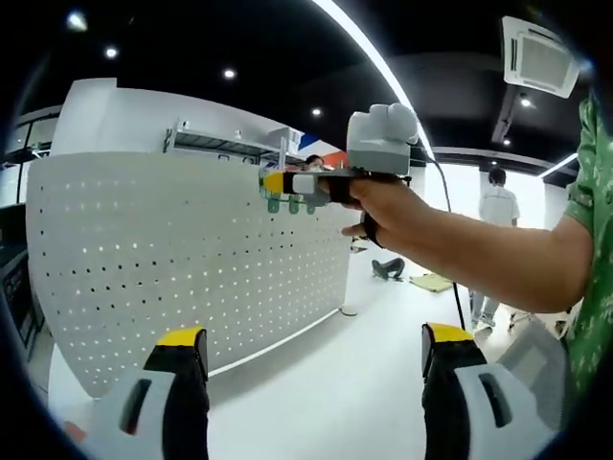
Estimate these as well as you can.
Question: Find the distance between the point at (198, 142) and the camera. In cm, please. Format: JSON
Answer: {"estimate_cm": 197.8}

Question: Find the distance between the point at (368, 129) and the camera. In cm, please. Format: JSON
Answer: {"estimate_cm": 17.3}

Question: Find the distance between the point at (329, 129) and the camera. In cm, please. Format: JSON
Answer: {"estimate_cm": 408.6}

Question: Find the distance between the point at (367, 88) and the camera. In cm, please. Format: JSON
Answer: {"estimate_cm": 241.9}

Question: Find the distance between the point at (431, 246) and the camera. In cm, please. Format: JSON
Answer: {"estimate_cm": 16.5}

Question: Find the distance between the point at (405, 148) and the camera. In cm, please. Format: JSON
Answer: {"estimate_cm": 16.8}

